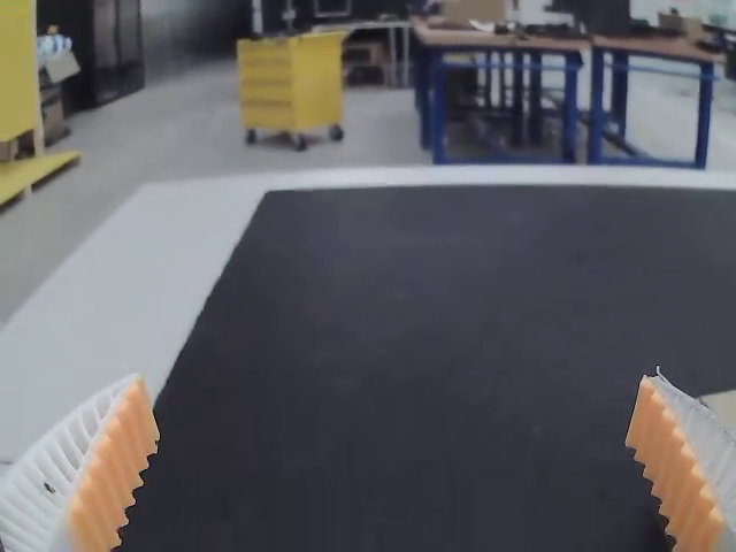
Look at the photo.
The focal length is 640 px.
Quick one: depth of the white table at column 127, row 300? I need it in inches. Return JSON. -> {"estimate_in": 24.6}
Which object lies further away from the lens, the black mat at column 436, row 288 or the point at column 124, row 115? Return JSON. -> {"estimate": "point at column 124, row 115"}
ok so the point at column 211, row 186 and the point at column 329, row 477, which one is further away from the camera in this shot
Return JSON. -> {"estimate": "point at column 211, row 186"}
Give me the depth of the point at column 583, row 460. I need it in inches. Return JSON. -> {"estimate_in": 15.4}
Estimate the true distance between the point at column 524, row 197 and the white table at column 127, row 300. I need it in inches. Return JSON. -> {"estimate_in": 22.4}
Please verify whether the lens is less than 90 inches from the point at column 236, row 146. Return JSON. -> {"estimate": false}
